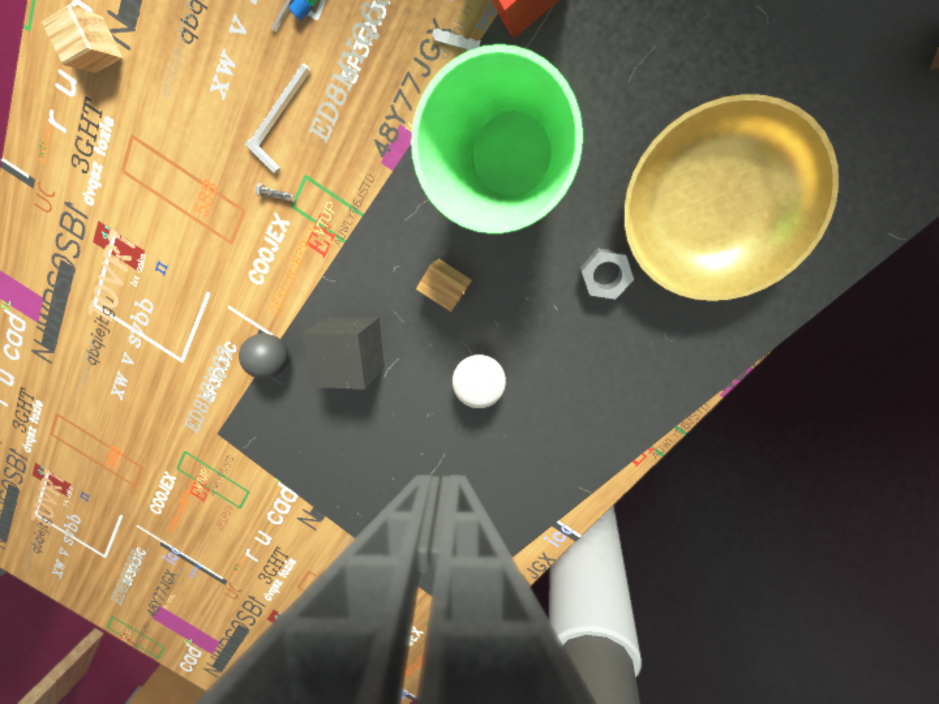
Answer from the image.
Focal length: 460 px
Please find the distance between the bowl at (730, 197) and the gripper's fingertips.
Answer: around 30.3 centimetres
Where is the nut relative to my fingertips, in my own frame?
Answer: right: 10.9 centimetres / up: 2.1 centimetres / forward: 23.6 centimetres
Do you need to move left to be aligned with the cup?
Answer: no
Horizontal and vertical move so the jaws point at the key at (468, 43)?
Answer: right: 0.1 centimetres / up: 18.0 centimetres
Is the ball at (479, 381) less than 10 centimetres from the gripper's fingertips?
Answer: no
